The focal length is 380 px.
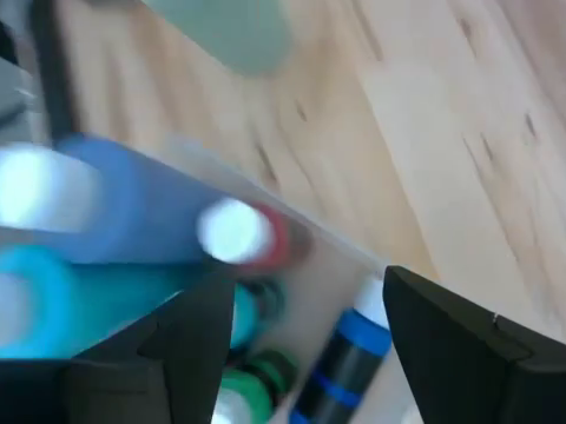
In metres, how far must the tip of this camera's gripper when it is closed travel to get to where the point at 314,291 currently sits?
0.144

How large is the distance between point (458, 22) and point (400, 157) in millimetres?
96

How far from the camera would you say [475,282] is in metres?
0.226

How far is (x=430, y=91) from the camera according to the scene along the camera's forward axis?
247 millimetres

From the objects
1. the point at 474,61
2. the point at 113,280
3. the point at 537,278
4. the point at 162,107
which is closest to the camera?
the point at 113,280

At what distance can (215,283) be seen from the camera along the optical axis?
9.0 centimetres

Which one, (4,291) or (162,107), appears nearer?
(4,291)

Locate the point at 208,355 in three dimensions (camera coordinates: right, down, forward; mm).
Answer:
(-15, 29, 77)

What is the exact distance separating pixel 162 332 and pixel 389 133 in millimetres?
219

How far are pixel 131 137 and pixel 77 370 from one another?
0.981 ft

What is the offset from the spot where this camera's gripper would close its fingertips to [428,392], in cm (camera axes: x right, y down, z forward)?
(2.2, 1.9, -2.8)

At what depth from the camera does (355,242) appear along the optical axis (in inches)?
9.76

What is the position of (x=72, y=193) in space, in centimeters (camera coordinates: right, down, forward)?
(-7.5, -0.7, 13.5)

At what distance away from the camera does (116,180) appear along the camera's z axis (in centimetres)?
14.5

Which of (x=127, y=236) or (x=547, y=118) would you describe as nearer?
(x=127, y=236)

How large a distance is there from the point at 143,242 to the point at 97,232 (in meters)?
0.021

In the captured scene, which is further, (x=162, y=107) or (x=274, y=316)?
(x=162, y=107)

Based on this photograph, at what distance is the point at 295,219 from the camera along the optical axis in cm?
25.8

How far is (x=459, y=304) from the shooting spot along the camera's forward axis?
0.261ft

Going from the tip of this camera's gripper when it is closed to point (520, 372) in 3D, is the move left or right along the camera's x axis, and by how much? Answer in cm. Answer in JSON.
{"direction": "right", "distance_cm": 2.6}

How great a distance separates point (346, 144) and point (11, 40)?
355 millimetres

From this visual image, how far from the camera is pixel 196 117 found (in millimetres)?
291

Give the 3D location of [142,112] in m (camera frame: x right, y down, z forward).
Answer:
(-0.113, -0.080, 0.305)

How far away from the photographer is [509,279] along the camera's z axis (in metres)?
0.222

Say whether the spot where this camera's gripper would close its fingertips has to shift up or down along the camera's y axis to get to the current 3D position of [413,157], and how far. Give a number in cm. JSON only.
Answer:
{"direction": "up", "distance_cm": 5.5}

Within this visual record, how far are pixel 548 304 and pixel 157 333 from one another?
231 millimetres

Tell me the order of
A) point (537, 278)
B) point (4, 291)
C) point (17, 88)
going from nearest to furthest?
point (4, 291) < point (537, 278) < point (17, 88)
